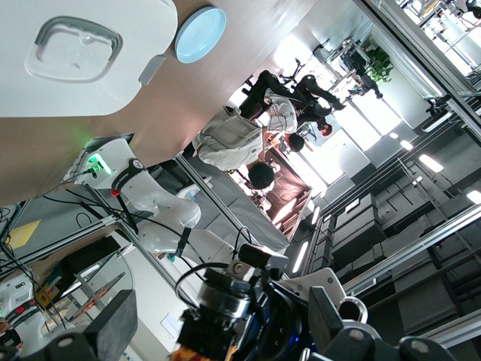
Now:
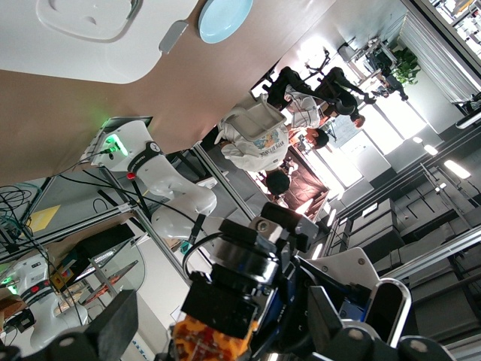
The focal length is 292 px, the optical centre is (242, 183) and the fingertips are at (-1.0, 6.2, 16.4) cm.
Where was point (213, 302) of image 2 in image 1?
[200, 334]
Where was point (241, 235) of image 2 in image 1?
[220, 282]
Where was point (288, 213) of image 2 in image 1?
[259, 253]
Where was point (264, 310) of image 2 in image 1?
[243, 333]
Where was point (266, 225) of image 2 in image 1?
[241, 266]
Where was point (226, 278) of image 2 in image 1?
[209, 316]
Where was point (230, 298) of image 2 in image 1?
[213, 331]
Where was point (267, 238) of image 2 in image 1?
[242, 279]
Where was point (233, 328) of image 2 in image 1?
[216, 354]
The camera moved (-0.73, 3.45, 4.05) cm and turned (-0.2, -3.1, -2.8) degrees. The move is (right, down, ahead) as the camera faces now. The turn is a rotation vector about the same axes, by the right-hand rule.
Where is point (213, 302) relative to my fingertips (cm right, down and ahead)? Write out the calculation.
In image 1: (200, 334)
Lens distortion: small
Without the rotation = (200, 334) rotated by (0.2, 3.1, 2.8) degrees = (209, 330)
Disparity in y = 330 - 302 = 28 px
Pixels from centre = 330 - 183 = 147 px
Depth = (focal length × move down - pixels from centre × move ahead) / disparity = (292 × 3.45 - 147 × 4.05) / 28 = (1007.4 - 595.35) / 28 = 412.05 / 28 = 14.7 cm
Right of the camera = (x - centre x) × depth / focal length = (213 - 242) × 14.7 / 292 = -1.5 cm
Down from the camera = (y - centre y) × depth / focal length = (302 - 183) × 14.7 / 292 = 6.0 cm
From the fingertips = (right, down, depth) - fingertips = (-1.5, 6.0, 14.7) - (-1.0, 6.2, 16.4) = (-0.5, -0.2, -1.7) cm
Would the fingertips close on that exact spot? yes
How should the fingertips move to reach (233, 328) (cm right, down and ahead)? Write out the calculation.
In image 1: (216, 354)
Lens distortion: small
Without the rotation = (216, 354) rotated by (0.2, 3.1, 2.8) degrees = (224, 351)
Disparity in y = 351 - 328 = 23 px
Pixels from centre = 351 - 183 = 168 px
Depth = (focal length × move down - pixels from centre × move ahead) / disparity = (292 × 3.45 - 168 × 4.05) / 23 = (1007.4 - 680.4) / 23 = 327 / 23 = 14.2 cm
Right of the camera = (x - centre x) × depth / focal length = (233 - 242) × 14.2 / 292 = -0.4 cm
Down from the camera = (y - centre y) × depth / focal length = (328 - 183) × 14.2 / 292 = 7.1 cm
From the fingertips = (right, down, depth) - fingertips = (-0.4, 7.1, 14.2) - (-1.0, 6.2, 16.4) = (0.6, 0.9, -2.2) cm
Would the fingertips close on that exact spot? yes
